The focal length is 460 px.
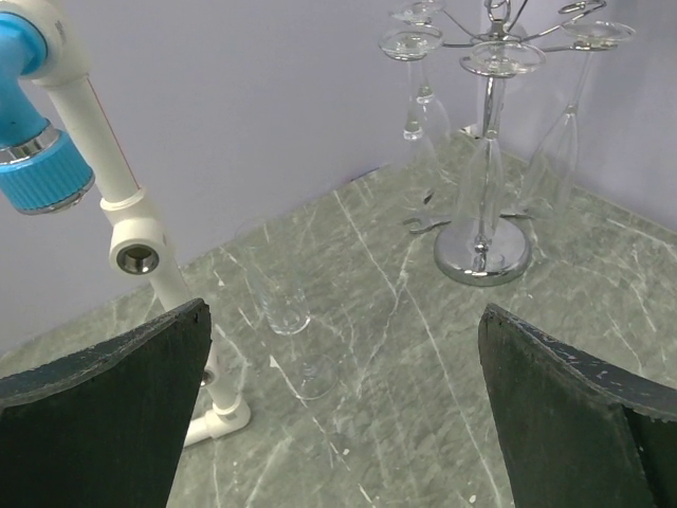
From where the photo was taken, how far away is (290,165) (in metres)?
0.83

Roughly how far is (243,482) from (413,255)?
1.318 feet

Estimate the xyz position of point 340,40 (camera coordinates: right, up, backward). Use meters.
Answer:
(0.004, 0.353, -0.756)

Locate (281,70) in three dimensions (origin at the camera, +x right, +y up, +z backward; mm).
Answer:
(-89, 292, -732)

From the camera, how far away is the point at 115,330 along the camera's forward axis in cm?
71.3

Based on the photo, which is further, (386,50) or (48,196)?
(386,50)

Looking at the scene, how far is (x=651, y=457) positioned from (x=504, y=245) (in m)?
0.66

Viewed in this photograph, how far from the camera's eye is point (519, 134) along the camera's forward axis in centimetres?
90.9

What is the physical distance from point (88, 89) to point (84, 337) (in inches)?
21.05

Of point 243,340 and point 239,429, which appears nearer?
point 239,429

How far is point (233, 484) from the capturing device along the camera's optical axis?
0.51 metres

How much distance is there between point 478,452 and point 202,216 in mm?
561

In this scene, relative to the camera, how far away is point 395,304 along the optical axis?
2.161ft

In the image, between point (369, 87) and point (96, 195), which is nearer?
point (96, 195)

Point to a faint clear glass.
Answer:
(287, 311)

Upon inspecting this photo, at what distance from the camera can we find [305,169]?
2.791ft

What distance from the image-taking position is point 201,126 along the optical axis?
711 mm

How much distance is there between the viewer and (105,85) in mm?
616
